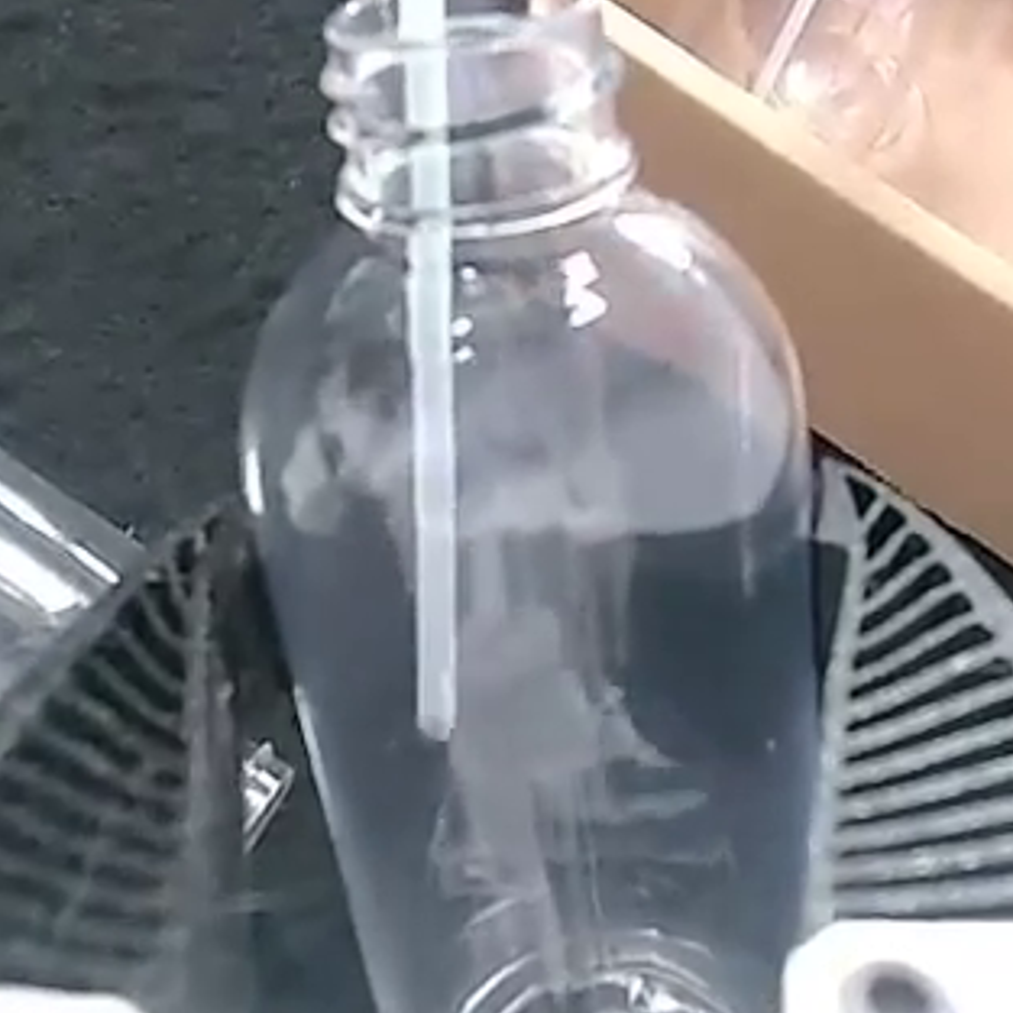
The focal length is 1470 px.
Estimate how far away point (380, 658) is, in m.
0.120
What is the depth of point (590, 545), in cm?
11.5
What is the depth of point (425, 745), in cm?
12.2
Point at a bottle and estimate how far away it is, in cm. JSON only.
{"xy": [577, 868], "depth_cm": 12.4}
